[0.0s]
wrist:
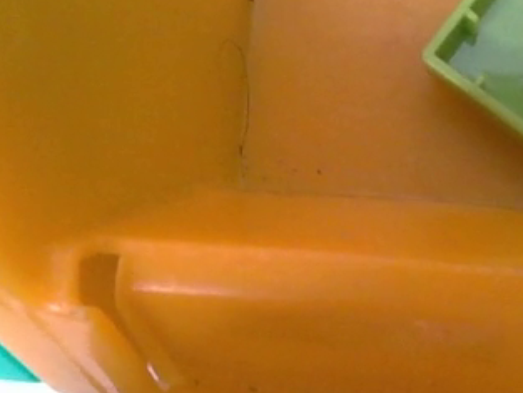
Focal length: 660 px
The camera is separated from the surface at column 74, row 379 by 6.8 cm.
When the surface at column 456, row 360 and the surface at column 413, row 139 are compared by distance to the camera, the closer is the surface at column 456, row 360.
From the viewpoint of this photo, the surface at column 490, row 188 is 9.3 cm away.
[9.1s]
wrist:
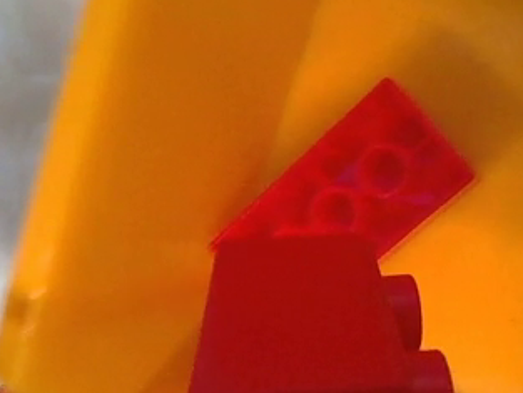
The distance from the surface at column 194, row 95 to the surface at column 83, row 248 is 4.2 cm.
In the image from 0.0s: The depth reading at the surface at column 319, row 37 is 10.0 cm.
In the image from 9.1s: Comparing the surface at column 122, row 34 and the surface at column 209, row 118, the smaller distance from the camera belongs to the surface at column 122, row 34.
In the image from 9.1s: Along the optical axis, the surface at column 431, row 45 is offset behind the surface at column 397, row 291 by 9.7 cm.
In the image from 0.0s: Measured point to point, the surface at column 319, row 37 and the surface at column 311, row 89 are 0.8 cm apart.
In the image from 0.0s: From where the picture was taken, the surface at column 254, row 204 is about 8.1 cm away.
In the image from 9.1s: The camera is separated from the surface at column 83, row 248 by 13.8 cm.
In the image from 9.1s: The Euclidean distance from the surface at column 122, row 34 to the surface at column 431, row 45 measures 8.6 cm.
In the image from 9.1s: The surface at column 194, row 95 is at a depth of 15.2 cm.
